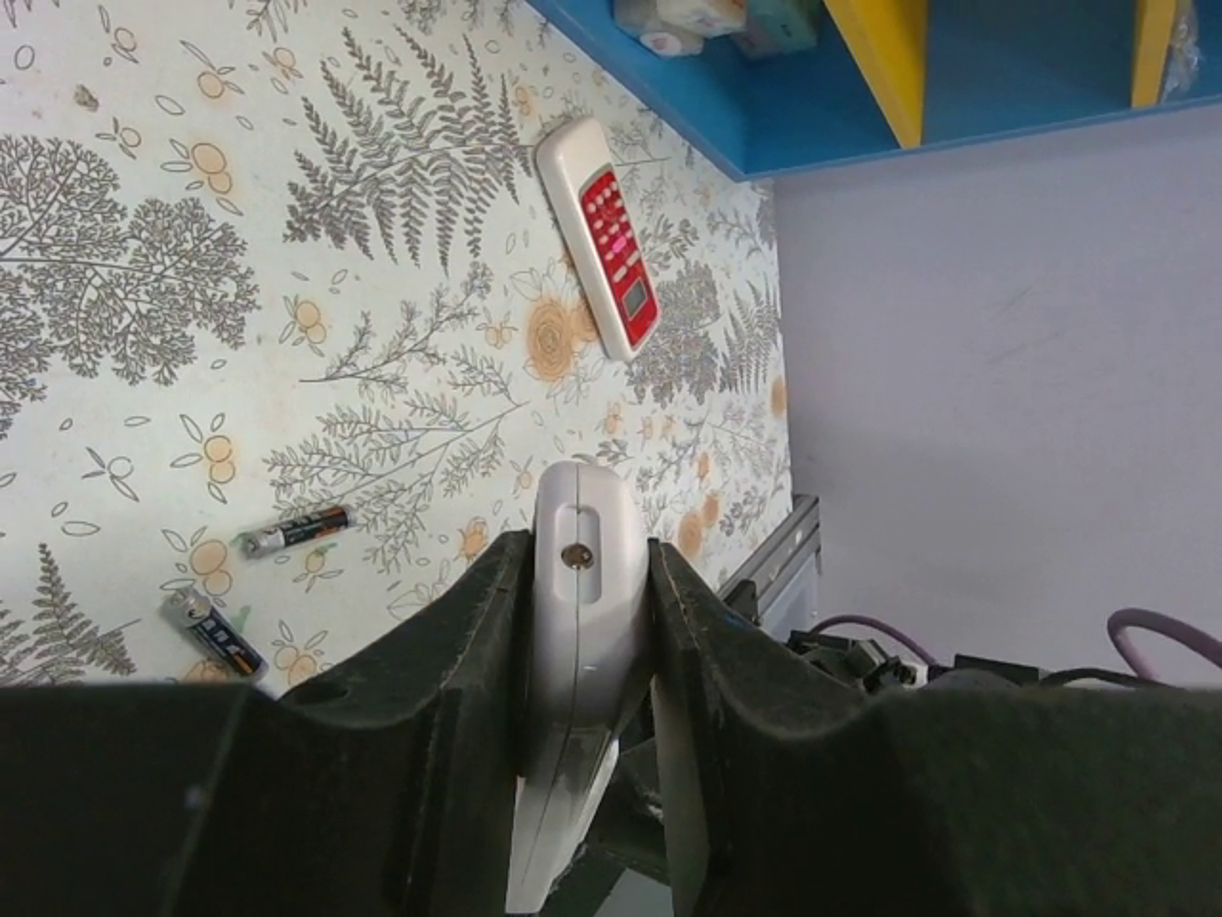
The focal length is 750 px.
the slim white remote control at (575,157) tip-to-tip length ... 5.2 inches
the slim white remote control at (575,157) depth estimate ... 15.4 inches
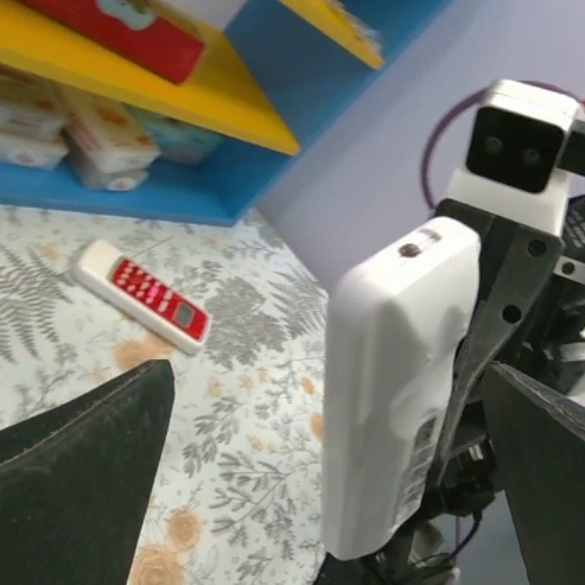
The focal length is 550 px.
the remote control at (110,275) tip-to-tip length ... 5.1 inches
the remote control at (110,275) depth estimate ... 18.7 inches
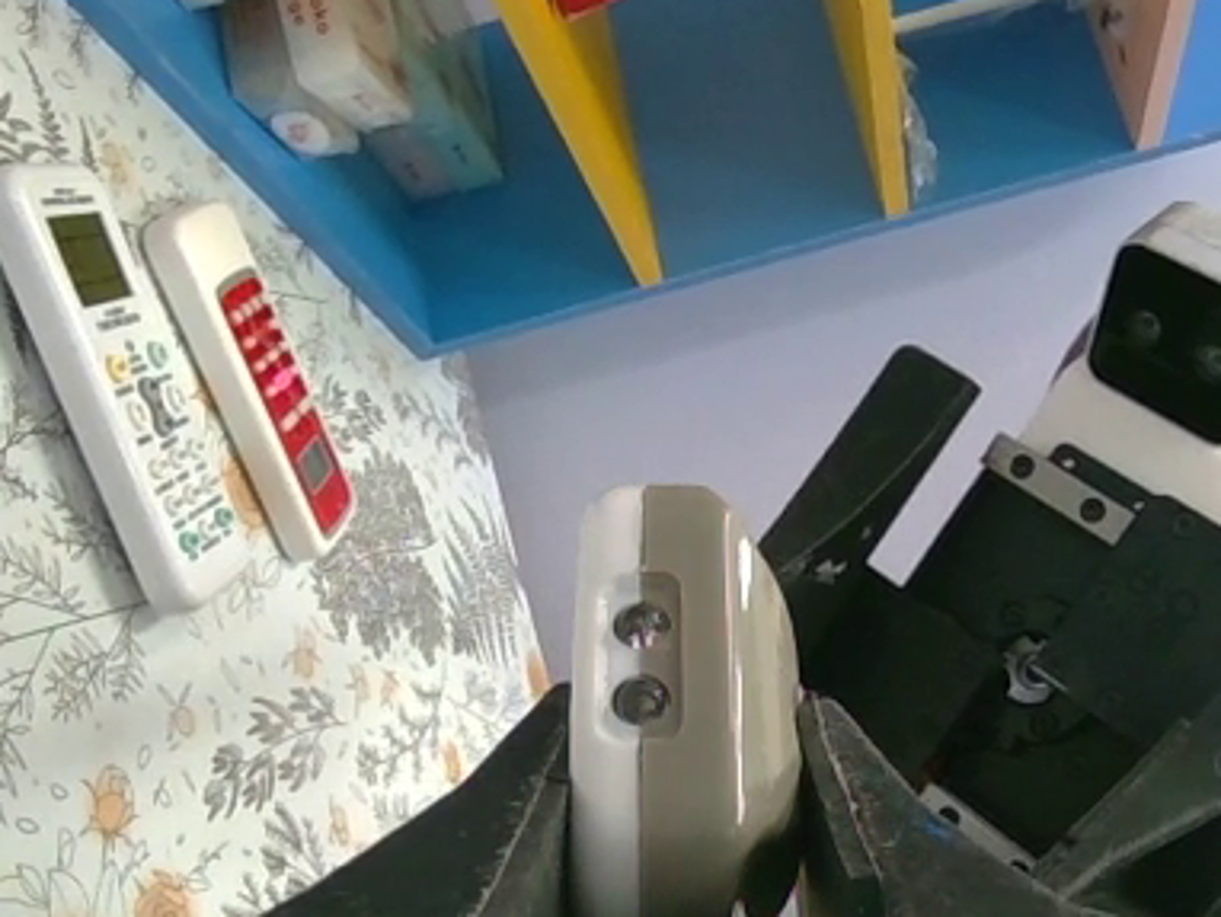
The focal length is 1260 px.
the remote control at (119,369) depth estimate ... 13.9 inches
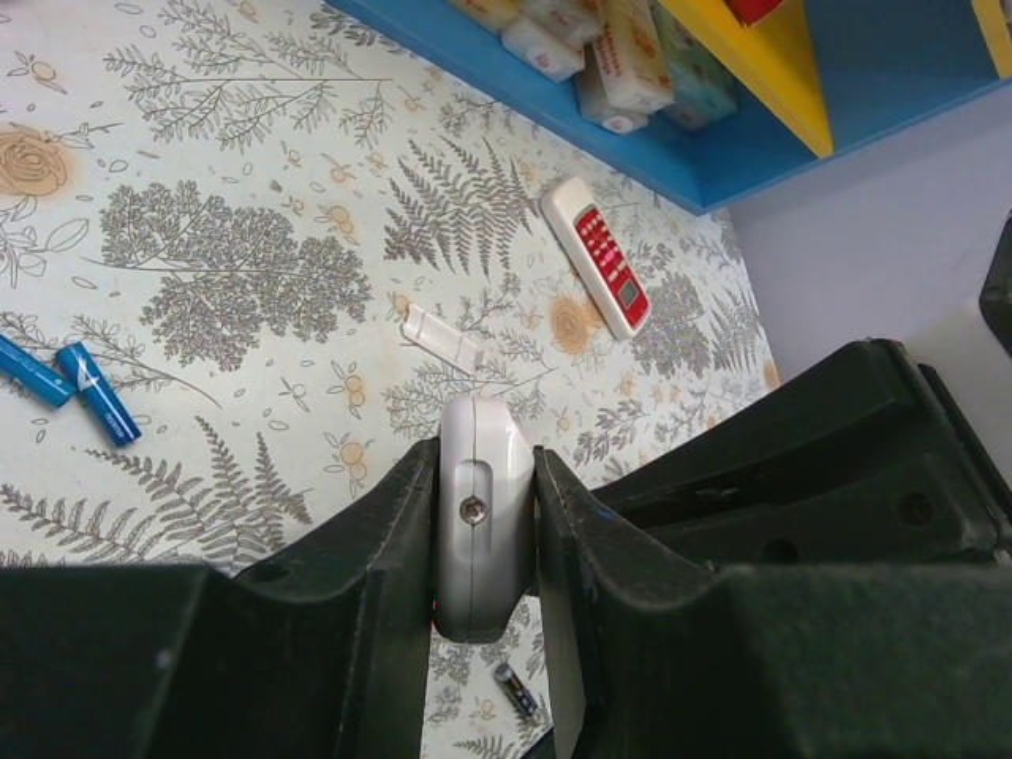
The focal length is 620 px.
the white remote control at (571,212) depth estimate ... 18.6 inches
